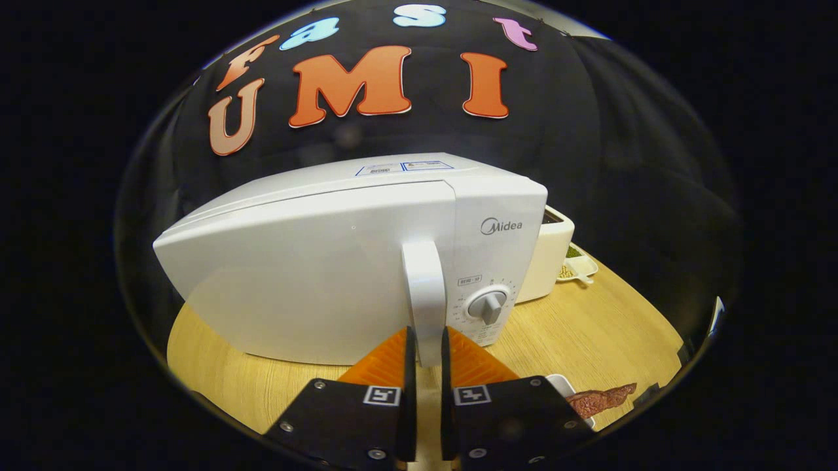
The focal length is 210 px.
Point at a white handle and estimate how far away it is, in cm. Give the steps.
Location: (420, 256)
Endpoints: (410, 306), (445, 300)
Span in the image = √((445 - 410)² + (306 - 300)²) = 36 px
Physical span ≈ 2.1 cm
Distance from the camera = focal length · physical span / span in the image = 210 · 2.1 / 36 = 12.2 cm
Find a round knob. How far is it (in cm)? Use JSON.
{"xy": [484, 309], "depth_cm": 17.2}
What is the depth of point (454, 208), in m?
0.123
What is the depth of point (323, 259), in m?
0.124
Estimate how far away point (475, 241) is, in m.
0.138
